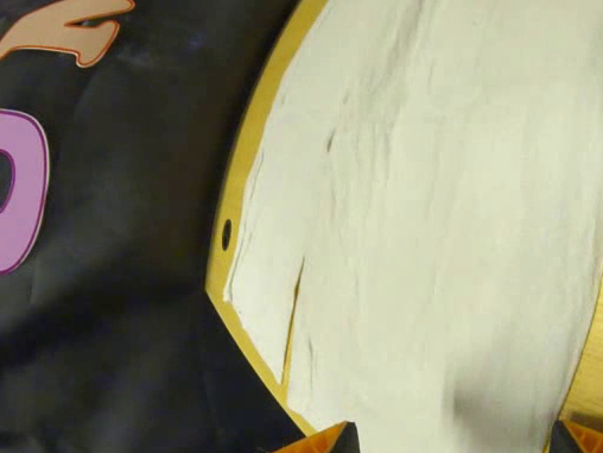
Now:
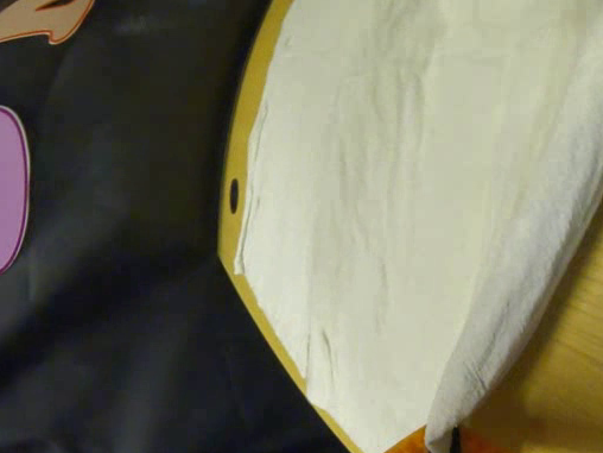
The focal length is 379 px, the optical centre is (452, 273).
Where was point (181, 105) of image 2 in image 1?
[187, 142]
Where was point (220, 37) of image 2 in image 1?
[227, 83]
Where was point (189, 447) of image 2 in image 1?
out of view
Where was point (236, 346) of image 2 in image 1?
[217, 373]
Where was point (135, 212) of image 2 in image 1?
[137, 235]
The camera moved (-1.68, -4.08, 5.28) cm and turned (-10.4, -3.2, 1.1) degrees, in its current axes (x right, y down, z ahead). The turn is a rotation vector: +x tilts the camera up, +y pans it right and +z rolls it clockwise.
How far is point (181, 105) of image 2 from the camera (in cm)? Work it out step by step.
Same point in image 1: (187, 142)
Lens distortion: too large to triangulate
Depth ≈ 42.0 cm
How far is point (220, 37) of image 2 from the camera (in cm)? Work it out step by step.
Same point in image 1: (227, 83)
Lens distortion: too large to triangulate
Depth ≈ 40.4 cm
